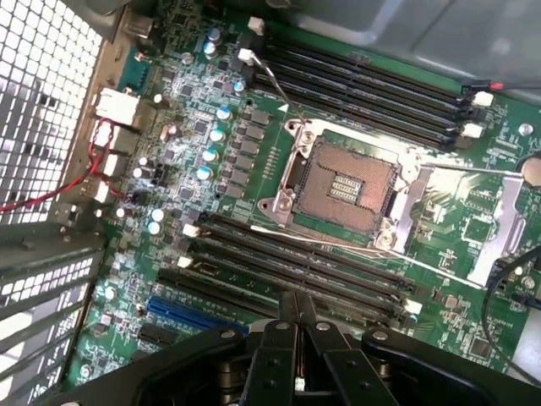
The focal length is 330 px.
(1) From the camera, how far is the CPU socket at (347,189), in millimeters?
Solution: 221 mm
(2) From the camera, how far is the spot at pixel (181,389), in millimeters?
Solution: 87 mm
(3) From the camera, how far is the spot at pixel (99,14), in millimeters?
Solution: 178 mm
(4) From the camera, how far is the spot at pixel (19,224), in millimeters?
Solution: 174 mm
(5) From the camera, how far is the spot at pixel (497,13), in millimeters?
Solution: 153 mm
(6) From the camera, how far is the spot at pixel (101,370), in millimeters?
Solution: 234 mm
